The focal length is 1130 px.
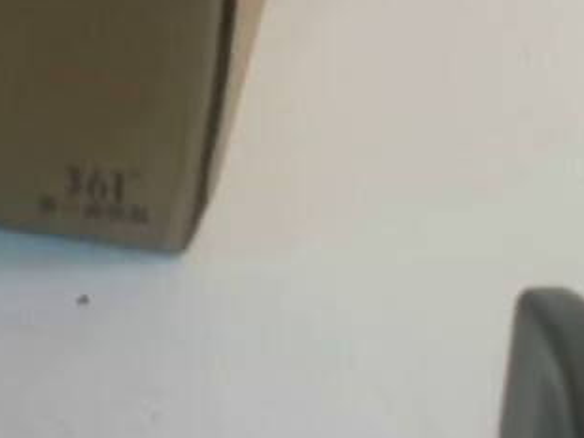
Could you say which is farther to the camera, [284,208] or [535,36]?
[535,36]

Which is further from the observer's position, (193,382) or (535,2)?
(535,2)

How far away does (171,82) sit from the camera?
335 millimetres

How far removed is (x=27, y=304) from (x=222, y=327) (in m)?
0.062

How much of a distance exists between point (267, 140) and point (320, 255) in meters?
0.069

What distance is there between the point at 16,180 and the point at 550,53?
10.54 inches

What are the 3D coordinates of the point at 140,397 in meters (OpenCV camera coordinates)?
(-0.044, 0.052, 0.329)

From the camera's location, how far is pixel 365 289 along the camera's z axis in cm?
38.1

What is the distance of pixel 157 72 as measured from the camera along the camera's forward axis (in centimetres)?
33.3

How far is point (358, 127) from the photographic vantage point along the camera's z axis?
457 mm

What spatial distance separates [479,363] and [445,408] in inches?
0.93

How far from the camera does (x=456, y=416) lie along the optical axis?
0.342 meters

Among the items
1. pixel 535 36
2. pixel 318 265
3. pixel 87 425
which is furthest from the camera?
pixel 535 36

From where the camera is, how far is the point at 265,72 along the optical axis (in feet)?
1.579

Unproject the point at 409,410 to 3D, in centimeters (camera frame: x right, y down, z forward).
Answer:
(3.3, 5.5, 34.2)

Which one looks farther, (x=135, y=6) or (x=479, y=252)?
(x=479, y=252)

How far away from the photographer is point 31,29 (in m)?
0.325

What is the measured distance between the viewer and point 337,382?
0.346 metres

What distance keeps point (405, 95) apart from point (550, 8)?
122 millimetres

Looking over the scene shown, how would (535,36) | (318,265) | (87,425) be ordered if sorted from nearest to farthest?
1. (87,425)
2. (318,265)
3. (535,36)

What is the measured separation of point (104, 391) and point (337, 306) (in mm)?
84

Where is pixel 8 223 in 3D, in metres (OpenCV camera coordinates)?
(-0.095, 0.002, 0.375)

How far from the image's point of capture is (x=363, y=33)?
51.9 cm
